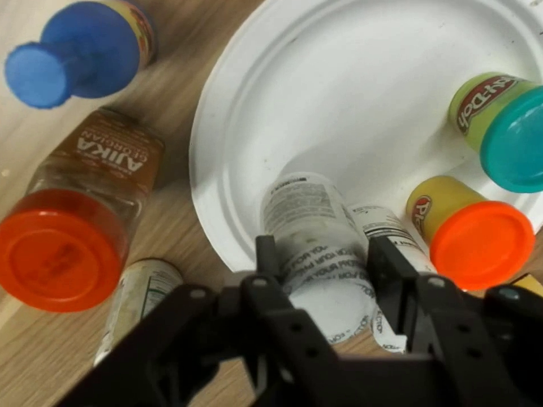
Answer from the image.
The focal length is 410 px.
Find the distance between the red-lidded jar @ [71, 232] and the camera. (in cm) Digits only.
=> 13.1
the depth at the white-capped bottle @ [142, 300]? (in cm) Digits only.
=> 23.0
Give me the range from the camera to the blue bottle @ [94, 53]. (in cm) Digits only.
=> 12.9
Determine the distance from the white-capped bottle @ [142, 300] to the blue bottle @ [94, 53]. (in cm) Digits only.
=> 14.5
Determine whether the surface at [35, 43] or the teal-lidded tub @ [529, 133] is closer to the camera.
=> surface at [35, 43]
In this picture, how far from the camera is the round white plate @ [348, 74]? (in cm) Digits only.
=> 22.1
